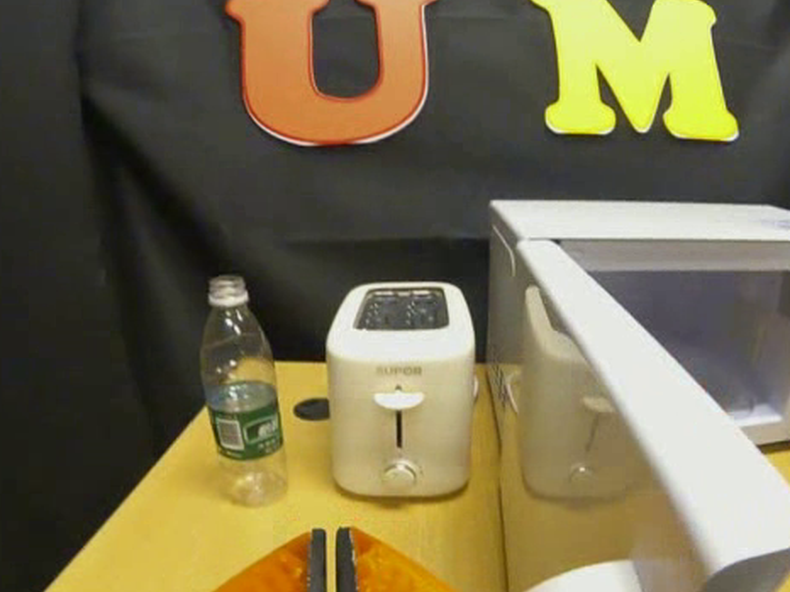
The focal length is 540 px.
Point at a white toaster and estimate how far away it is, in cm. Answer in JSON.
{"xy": [402, 329], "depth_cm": 42.7}
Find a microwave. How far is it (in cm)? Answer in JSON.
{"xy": [645, 377], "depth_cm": 14.9}
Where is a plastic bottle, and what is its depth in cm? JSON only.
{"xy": [238, 351], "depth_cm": 39.7}
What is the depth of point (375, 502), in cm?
43.1
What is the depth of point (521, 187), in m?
0.733
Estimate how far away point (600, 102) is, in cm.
69.7
